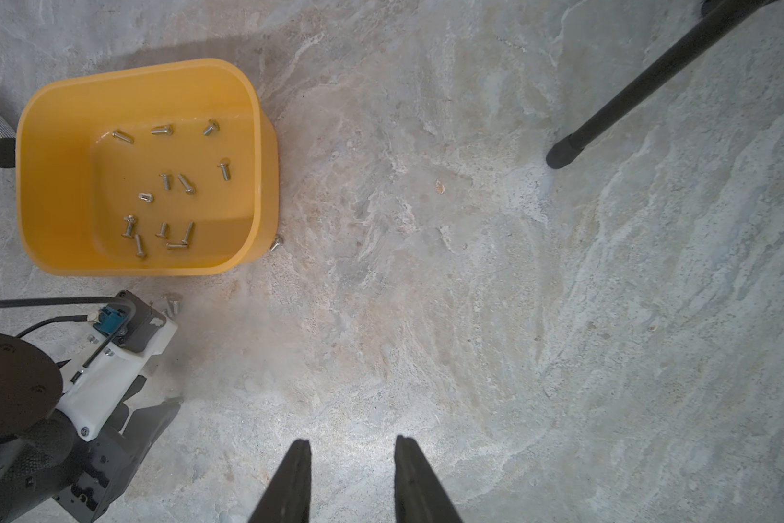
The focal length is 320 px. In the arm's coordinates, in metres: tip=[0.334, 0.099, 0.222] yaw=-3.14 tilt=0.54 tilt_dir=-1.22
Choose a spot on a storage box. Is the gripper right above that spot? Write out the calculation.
Storage box: pixel (54, 173)
Where the gripper would land: (400, 336)
Offset right in the picture ≈ -0.349 m
Offset up in the picture ≈ 0.149 m
Picture right, in the arm's axes = (cos(yaw), sin(yaw)) = (cos(-3.14), sin(-3.14)) = (-1.000, -0.002)
Picture up, in the arm's axes = (-sin(yaw), cos(yaw)) = (0.002, -1.000)
Move = offset right * picture right + offset up * picture up = -0.349 * (-1.000, -0.002) + 0.149 * (0.002, -1.000) = (0.349, -0.148) m
New position = tip + move = (0.334, 0.099) + (0.349, -0.148) = (0.683, -0.049) m
Length of the move = sqrt(0.349^2 + (-0.148)^2) = 0.379 m
Lined up (within 0.02 m)? 0.379 >= 0.02, so no
